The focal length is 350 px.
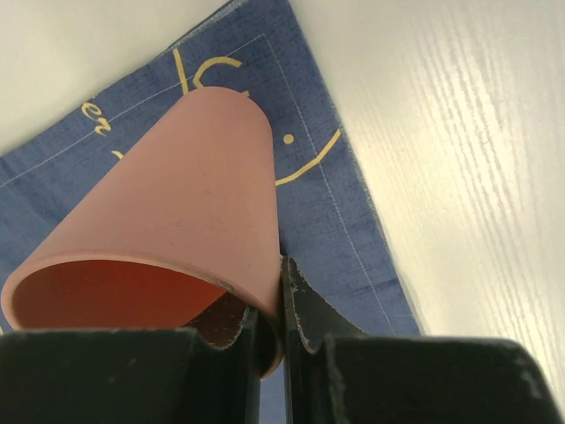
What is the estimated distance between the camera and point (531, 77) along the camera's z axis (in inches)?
7.33

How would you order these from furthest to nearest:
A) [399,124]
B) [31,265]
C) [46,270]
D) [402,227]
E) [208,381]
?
[402,227] → [399,124] → [46,270] → [31,265] → [208,381]

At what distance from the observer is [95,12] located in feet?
0.71

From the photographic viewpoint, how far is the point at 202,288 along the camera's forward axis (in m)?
0.16

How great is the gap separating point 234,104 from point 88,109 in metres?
0.12

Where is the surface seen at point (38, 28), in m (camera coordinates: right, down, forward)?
(-0.164, -0.125, 0.229)

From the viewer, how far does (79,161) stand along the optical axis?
10.66 inches

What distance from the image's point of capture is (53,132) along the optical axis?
26.3cm

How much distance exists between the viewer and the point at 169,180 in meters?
0.11

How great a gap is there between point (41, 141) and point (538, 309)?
0.40 meters

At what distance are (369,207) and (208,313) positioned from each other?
0.574ft

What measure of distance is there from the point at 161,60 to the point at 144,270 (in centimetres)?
14.1

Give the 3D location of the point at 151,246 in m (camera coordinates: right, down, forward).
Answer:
(-0.033, 0.008, 0.087)

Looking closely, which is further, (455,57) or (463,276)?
(463,276)

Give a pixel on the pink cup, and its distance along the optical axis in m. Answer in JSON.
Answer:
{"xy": [167, 213], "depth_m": 0.099}

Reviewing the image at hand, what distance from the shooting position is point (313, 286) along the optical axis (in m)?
0.28

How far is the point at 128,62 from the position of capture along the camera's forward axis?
0.745 ft

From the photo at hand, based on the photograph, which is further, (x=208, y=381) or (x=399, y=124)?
(x=399, y=124)
